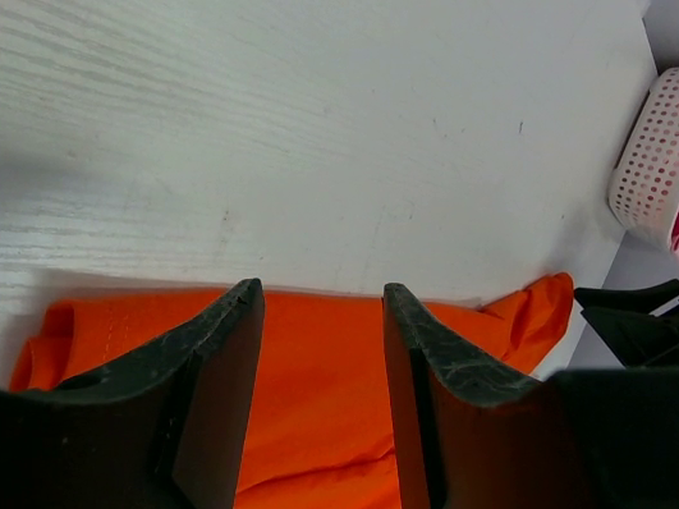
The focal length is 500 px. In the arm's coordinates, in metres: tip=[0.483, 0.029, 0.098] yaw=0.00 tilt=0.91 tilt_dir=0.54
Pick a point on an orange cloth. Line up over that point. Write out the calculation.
Orange cloth: pixel (319, 475)
Spot straight below the gripper: (180, 221)
Offset right in the image ≈ 0.073 m
Offset up in the image ≈ -0.217 m
Image right, in the arm's axes = (cos(yaw), sin(yaw)) = (cos(0.00), sin(0.00)) = (1.000, 0.000)
Image up, in the arm's axes = (-sin(yaw), cos(yaw)) = (0.000, 1.000)
Move = offset right * image right + offset up * image up = 0.073 * (1.000, 0.000) + (-0.217) * (0.000, 1.000) = (0.073, -0.217) m
Goal = tip + move = (0.483, 0.029) + (0.073, -0.217) = (0.556, -0.188) m
Distance to move = sqrt(0.073^2 + (-0.217)^2) = 0.229 m
Lined up to begin with (within 0.02 m)? 0.229 >= 0.02, so no
